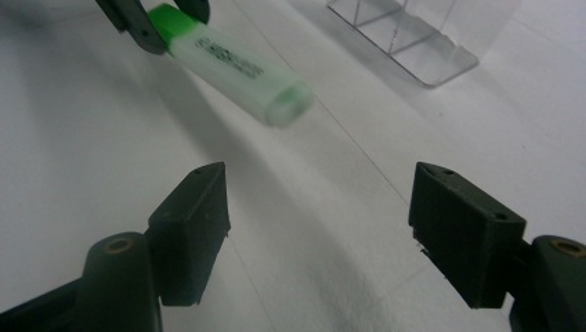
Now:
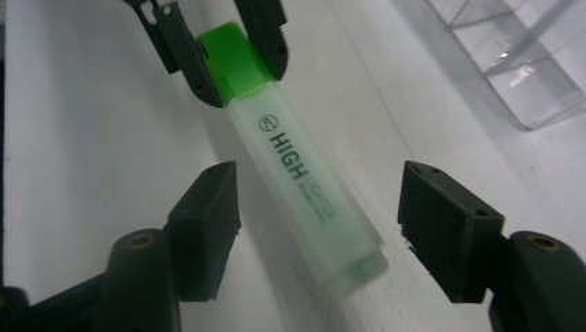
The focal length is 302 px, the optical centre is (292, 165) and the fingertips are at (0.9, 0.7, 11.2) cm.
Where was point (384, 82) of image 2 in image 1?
[308, 75]
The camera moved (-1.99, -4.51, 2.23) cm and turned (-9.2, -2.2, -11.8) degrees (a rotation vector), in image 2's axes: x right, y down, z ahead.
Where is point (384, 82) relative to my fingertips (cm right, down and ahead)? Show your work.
In image 1: (308, 75)
Lens distortion: small
Corrected for the turn = (308, 75) rotated by (9.2, 2.2, 11.8) degrees = (346, 26)
Shift in y = 26 - 82 = -56 px
Pixels from centre = 26 - 165 = -139 px
Depth = (focal length * move down - pixels from centre * move ahead) / shift = (302 * (-4.51) - (-139) * 2.23) / (-56) = (-1362.02 - (-309.97)) / (-56) = -1052.05 / (-56) = 18.8 cm
Right of the camera = (x - centre x) * depth / focal length = (384 - 292) * 18.8 / 302 = 5.7 cm
Down from the camera = (y - centre y) * depth / focal length = (82 - 165) * 18.8 / 302 = -5.2 cm
From the fingertips = (right, down, depth) - fingertips = (5.7, -5.2, 18.8) - (0.9, 0.7, 11.2) = (4.8, -5.9, 7.6) cm
Between the fingers? no
